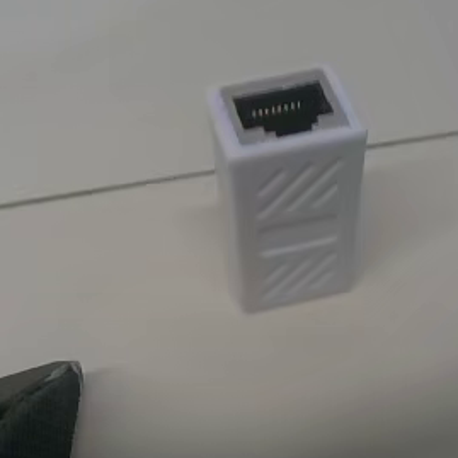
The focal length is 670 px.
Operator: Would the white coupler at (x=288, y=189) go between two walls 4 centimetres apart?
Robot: Yes.
